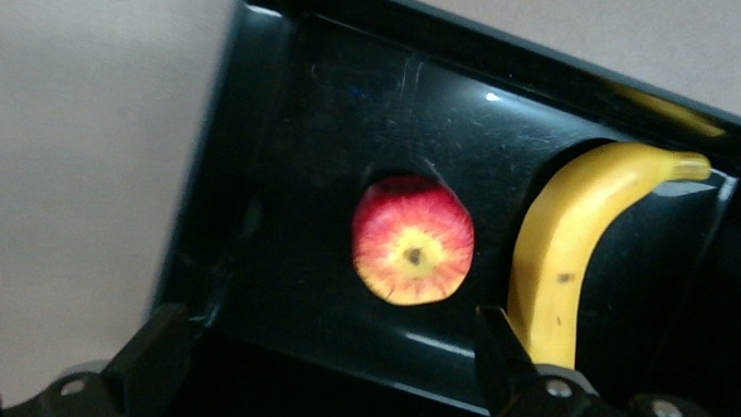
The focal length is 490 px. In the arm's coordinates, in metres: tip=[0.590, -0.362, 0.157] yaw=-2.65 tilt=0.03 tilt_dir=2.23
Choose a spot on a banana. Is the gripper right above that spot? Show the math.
Banana: at (598, 185)
Spot straight below the gripper: (345, 215)
Error right in the picture ≈ 0.148 m
Error up in the picture ≈ 0.024 m
Picture right, in the arm's axes = (cos(yaw), sin(yaw)) = (cos(-2.65), sin(-2.65)) = (-0.882, -0.472)
Picture up, in the arm's axes = (-sin(yaw), cos(yaw)) = (0.472, -0.882)
Move = error right × picture right + error up × picture up = 0.148 × (-0.882, -0.472) + 0.024 × (0.472, -0.882) = (-0.119, -0.091) m
New position = tip + move = (0.590, -0.362) + (-0.119, -0.091) = (0.471, -0.453) m
Length of the move = √((-0.119)² + (-0.091)²) = 0.150 m
Lined up (within 0.02 m)? 0.150 ≥ 0.02, so no
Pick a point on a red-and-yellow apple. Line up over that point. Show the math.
Red-and-yellow apple: at (413, 224)
Spot straight below the gripper: (345, 215)
Error right in the picture ≈ 0.037 m
Error up in the picture ≈ 0.013 m
Picture right, in the arm's axes = (cos(yaw), sin(yaw)) = (cos(-2.65), sin(-2.65)) = (-0.882, -0.472)
Picture up, in the arm's axes = (-sin(yaw), cos(yaw)) = (0.472, -0.882)
Move = error right × picture right + error up × picture up = 0.037 × (-0.882, -0.472) + 0.013 × (0.472, -0.882) = (-0.026, -0.029) m
New position = tip + move = (0.590, -0.362) + (-0.026, -0.029) = (0.564, -0.391) m
Length of the move = √((-0.026)² + (-0.029)²) = 0.039 m
Lined up before moving (within 0.02 m)? 0.039 ≥ 0.02, so no
